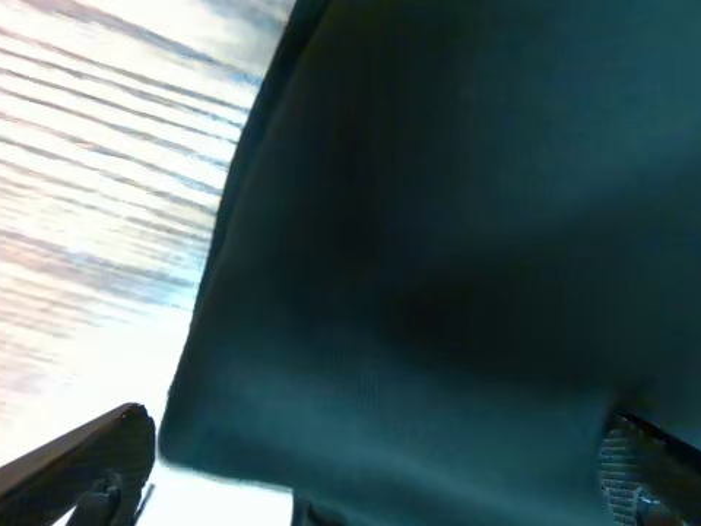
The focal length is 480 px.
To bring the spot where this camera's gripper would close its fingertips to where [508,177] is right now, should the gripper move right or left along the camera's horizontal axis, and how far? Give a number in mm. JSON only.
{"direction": "right", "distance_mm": 32}

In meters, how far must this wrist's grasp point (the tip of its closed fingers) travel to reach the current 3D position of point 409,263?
0.04

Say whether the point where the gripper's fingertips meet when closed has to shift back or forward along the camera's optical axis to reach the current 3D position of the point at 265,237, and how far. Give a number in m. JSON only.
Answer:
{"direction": "forward", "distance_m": 0.021}

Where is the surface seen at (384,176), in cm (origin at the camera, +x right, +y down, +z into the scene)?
(0.8, -2.0, 11.2)

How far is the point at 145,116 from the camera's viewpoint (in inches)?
4.61

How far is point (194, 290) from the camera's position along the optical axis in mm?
134

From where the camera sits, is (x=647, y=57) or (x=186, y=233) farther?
(x=186, y=233)

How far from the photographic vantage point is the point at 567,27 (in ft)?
0.33

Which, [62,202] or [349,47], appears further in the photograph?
[62,202]

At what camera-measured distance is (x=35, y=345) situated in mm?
143

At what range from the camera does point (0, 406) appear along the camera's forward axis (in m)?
0.15

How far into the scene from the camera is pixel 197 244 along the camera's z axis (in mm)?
129

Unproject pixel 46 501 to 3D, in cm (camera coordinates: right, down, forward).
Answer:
(-4.3, 3.4, 6.9)

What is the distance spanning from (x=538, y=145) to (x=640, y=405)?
0.07 m

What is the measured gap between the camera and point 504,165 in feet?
0.36

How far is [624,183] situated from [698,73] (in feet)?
0.09

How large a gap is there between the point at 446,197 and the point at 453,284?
2.1 cm

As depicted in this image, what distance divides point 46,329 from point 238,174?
7.5 centimetres

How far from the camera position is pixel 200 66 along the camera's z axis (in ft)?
0.37

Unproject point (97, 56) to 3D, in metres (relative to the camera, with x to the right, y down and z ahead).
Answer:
(-0.058, -0.048, 0.113)

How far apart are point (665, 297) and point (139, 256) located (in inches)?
5.41

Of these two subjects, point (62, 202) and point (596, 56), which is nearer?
point (596, 56)

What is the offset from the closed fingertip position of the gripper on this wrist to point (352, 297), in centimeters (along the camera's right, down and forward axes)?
(-0.5, -2.5, 2.3)

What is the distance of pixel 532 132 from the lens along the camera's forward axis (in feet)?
0.35

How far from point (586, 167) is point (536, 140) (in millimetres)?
14
